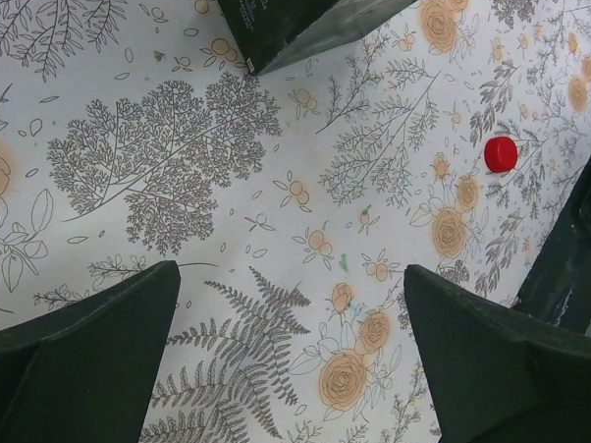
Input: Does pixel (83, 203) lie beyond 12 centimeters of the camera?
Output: Yes
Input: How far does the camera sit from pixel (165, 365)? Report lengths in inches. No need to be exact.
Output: 8 inches from the camera.
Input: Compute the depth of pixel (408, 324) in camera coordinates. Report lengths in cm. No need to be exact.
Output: 29 centimeters.
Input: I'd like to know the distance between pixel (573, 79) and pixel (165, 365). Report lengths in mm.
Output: Close to 491 millimeters.
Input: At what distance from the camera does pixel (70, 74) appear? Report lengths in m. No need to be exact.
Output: Pixel (70, 74) sits about 0.19 meters away.
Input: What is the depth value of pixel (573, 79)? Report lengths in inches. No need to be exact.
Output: Approximately 17 inches.
